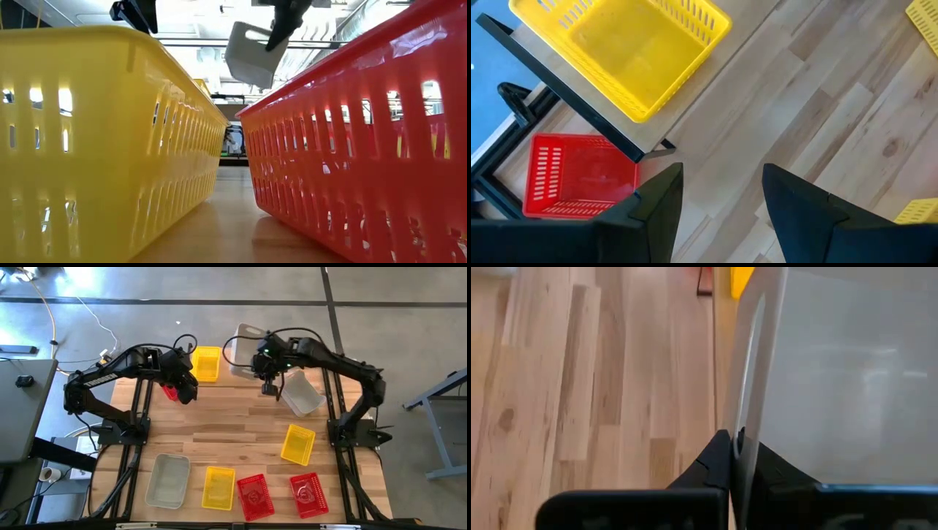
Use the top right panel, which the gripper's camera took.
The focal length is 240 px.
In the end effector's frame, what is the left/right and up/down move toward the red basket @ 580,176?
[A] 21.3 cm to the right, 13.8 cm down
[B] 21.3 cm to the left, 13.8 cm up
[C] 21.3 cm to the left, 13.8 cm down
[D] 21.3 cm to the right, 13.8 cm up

C

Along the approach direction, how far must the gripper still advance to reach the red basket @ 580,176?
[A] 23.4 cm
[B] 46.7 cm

A

